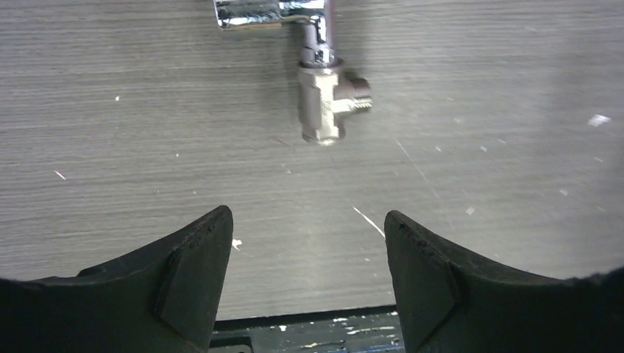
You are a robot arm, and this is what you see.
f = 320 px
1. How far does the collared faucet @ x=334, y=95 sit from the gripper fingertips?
around 2.6 in
